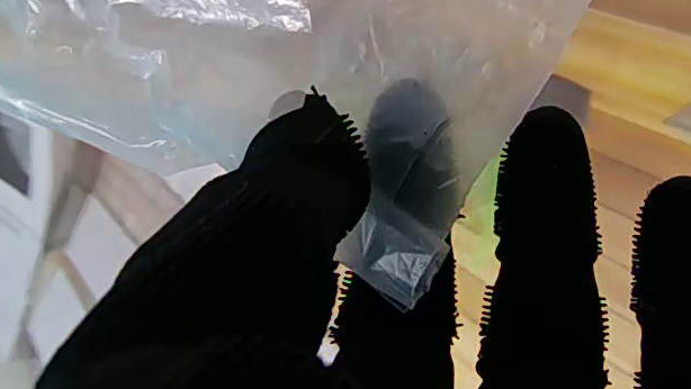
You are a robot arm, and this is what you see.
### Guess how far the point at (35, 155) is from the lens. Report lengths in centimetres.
90.8 cm.

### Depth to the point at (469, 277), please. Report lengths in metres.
0.428 m.

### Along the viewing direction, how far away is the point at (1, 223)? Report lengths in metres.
0.985 m.

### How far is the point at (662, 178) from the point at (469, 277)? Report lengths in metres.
0.143 m.

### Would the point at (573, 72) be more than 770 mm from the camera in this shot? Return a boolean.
False

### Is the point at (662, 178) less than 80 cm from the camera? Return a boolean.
True

